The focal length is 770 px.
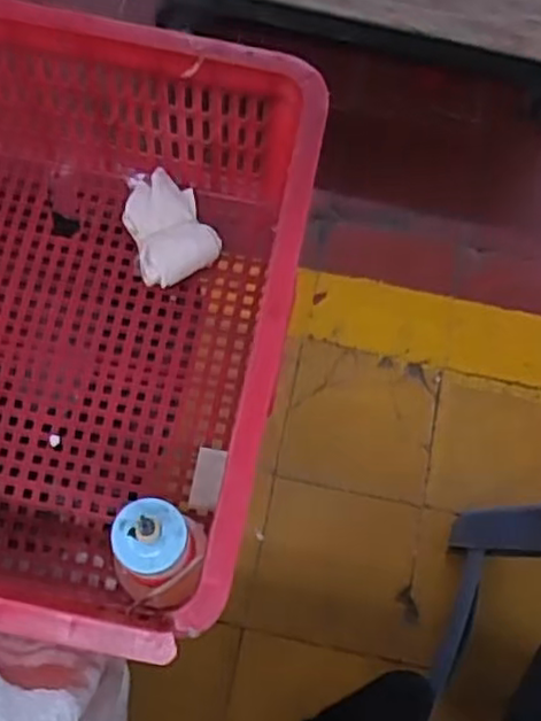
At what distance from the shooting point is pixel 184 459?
25.70 inches

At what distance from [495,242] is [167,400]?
70.6cm

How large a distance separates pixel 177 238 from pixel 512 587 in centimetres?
62.0

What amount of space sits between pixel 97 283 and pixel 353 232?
56.3 centimetres

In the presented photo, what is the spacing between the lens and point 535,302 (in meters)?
1.150

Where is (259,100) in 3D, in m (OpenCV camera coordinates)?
(-0.009, -0.199, 0.603)

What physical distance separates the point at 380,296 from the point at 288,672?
1.752ft

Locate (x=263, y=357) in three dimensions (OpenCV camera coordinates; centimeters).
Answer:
(-0.5, -0.1, 50.2)

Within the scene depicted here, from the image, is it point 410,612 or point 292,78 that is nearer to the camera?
point 292,78

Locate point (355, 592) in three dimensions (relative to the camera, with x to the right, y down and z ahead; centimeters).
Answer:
(10.9, 30.0, 98.8)

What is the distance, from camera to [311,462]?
3.398 ft

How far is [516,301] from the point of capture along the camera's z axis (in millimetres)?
1148

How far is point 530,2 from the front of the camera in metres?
1.133

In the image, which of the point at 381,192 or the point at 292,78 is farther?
the point at 381,192

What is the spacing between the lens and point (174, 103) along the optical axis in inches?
24.67

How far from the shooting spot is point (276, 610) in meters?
0.969

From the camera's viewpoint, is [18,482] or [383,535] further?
[383,535]

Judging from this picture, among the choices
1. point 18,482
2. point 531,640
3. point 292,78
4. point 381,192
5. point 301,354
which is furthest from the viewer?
point 381,192

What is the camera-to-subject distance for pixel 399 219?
1184 millimetres

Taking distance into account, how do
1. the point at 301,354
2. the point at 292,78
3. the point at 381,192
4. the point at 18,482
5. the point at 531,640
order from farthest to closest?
the point at 381,192, the point at 301,354, the point at 531,640, the point at 18,482, the point at 292,78

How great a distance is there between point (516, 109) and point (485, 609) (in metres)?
0.730

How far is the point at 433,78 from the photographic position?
1172 mm

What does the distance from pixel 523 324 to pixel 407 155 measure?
0.352m
